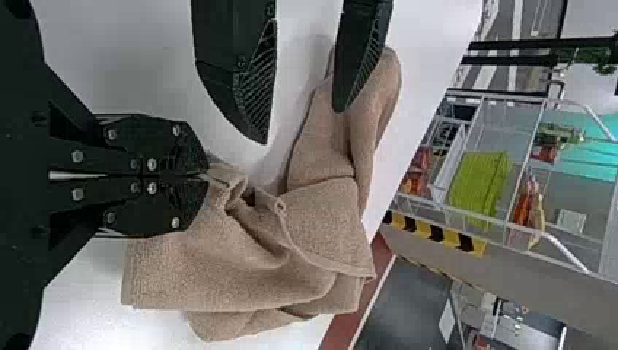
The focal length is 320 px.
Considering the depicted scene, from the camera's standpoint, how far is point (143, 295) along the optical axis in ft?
0.682

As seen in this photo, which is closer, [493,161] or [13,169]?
[13,169]

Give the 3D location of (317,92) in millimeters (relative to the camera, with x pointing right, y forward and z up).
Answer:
(3, 344, 88)

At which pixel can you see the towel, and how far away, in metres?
(321, 234), 0.273 metres

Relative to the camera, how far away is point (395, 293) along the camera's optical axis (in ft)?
10.976

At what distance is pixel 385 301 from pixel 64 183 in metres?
3.364

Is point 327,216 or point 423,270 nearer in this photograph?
point 327,216

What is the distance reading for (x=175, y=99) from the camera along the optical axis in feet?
0.752

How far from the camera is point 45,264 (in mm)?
109

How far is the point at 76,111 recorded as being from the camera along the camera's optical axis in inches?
4.85

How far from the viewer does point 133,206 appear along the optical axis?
146mm

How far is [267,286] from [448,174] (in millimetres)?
1965

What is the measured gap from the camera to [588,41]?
1.620 metres

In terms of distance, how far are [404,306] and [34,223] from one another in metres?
4.052

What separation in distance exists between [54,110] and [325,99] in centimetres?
25.4

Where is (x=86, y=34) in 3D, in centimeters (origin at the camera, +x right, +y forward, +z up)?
(-13.1, 18.1, 8.0)

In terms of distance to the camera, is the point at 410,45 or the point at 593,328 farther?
the point at 593,328

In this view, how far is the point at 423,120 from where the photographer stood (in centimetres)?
63.0
